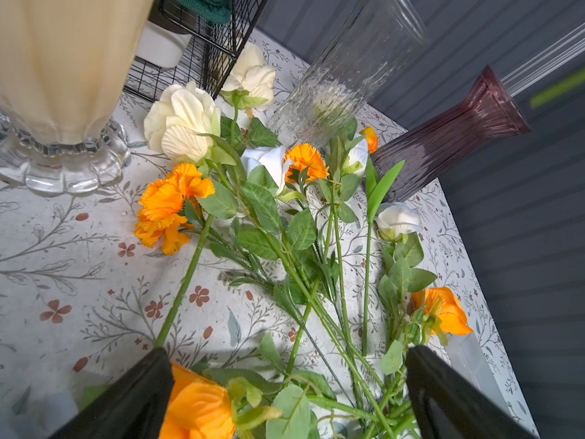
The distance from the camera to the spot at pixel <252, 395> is 16.0 centimetres.
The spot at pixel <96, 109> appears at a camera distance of 14.2 centimetres.
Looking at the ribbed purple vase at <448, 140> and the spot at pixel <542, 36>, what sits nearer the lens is the ribbed purple vase at <448, 140>.
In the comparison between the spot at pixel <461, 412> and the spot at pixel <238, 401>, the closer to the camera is the spot at pixel <461, 412>.
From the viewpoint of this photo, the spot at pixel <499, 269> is 58.7 centimetres away.
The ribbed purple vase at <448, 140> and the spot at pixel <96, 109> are 40.3 centimetres apart.
